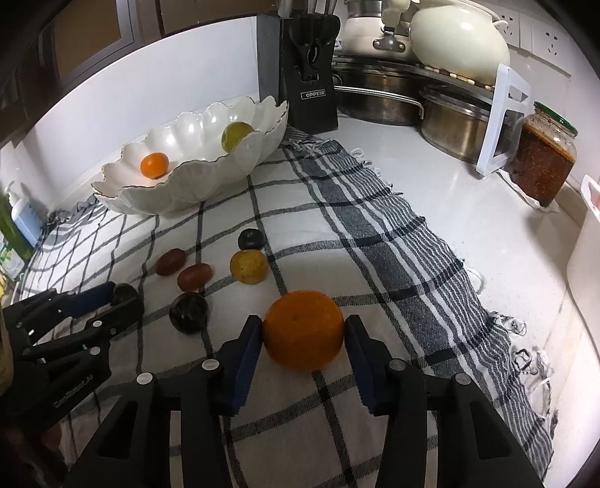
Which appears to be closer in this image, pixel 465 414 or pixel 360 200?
pixel 465 414

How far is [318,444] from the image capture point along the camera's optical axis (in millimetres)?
95

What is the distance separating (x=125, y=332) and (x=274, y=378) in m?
0.133

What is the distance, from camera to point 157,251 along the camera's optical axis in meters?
0.198

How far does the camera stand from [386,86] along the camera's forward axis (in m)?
0.299

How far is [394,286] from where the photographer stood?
154 millimetres

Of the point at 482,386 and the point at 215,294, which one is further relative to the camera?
the point at 215,294

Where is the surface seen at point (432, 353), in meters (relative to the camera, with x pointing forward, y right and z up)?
(0.120, 0.081, -0.059)

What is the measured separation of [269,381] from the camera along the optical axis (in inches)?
4.77

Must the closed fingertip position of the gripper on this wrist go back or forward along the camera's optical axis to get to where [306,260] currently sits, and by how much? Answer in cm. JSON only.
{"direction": "forward", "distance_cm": 4.5}

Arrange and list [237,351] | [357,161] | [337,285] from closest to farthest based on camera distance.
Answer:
1. [237,351]
2. [337,285]
3. [357,161]

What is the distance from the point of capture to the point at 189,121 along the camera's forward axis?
32.6cm

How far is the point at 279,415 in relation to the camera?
107 mm

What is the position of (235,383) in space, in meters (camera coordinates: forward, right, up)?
(0.069, -0.023, -0.043)

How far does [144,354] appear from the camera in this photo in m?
0.132

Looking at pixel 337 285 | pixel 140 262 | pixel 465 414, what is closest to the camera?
pixel 465 414

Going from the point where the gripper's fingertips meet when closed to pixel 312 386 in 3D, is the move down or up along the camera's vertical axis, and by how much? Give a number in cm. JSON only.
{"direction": "down", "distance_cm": 3.6}

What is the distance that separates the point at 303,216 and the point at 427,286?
0.122m

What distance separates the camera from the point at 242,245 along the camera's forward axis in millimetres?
184

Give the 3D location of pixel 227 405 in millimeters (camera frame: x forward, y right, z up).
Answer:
(61, -24, -47)

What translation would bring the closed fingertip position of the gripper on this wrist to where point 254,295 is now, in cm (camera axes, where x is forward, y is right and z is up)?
(3.0, -3.5, 1.1)

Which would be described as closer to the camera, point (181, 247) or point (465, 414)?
point (465, 414)

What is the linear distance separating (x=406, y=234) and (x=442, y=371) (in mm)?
112

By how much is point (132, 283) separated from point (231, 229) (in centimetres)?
11.3

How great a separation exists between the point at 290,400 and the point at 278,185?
0.681ft

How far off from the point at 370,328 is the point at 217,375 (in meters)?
0.098

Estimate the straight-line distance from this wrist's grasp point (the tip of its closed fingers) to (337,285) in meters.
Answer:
0.041
